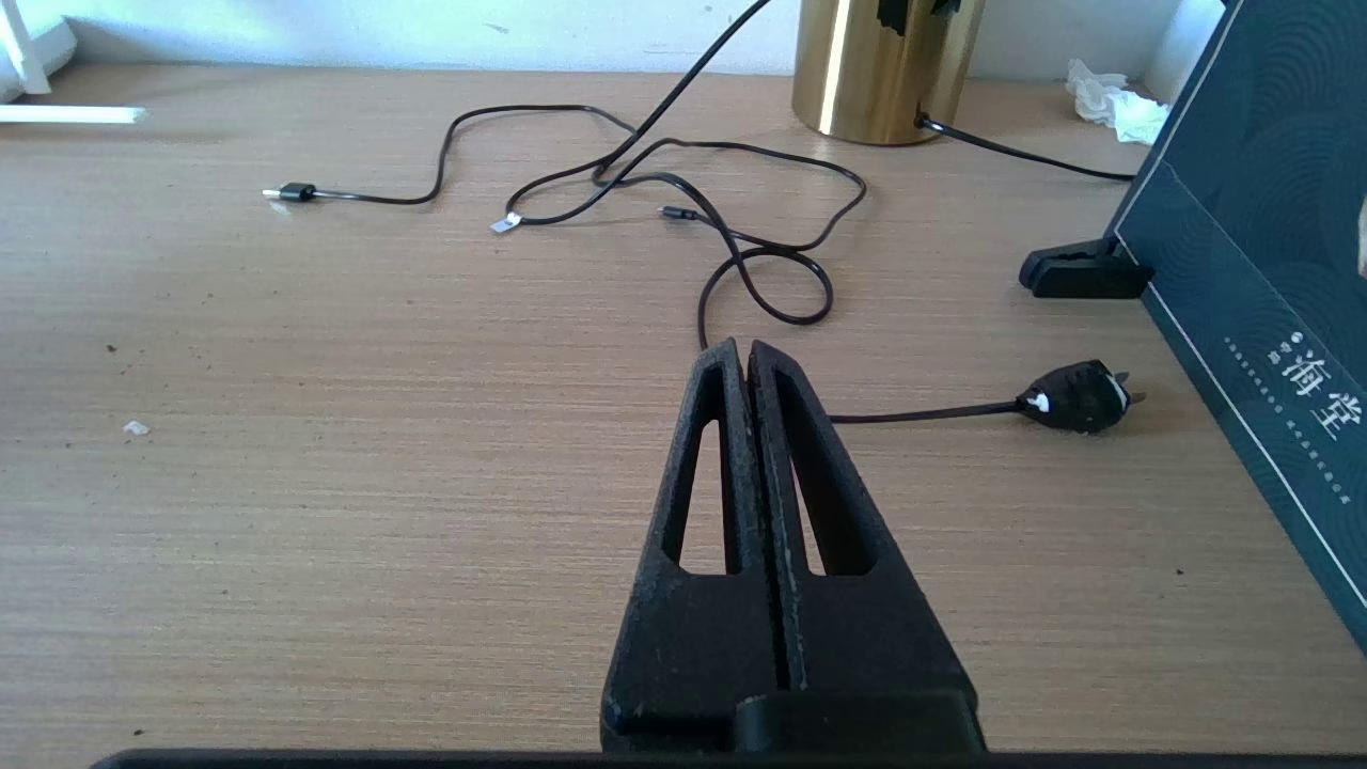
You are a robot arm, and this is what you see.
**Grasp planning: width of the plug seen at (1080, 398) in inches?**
1.3 in

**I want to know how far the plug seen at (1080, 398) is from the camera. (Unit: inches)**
12.3 in

